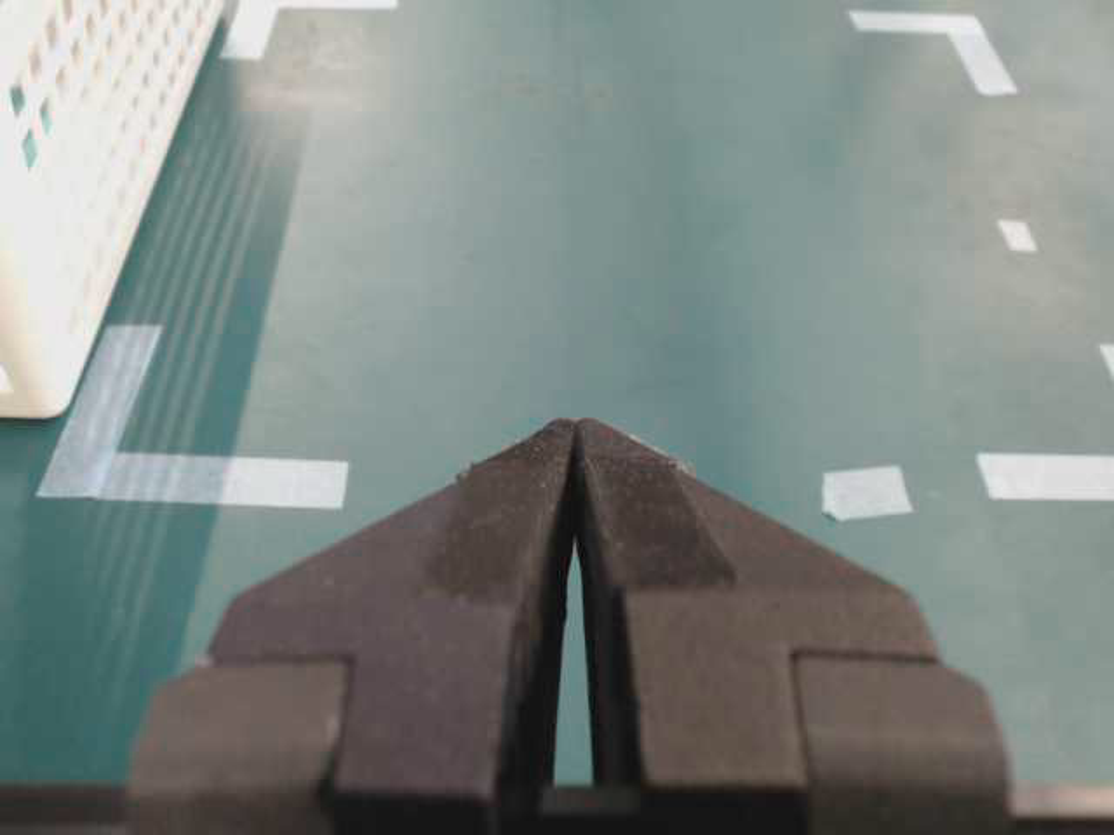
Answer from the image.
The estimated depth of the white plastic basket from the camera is 342mm.
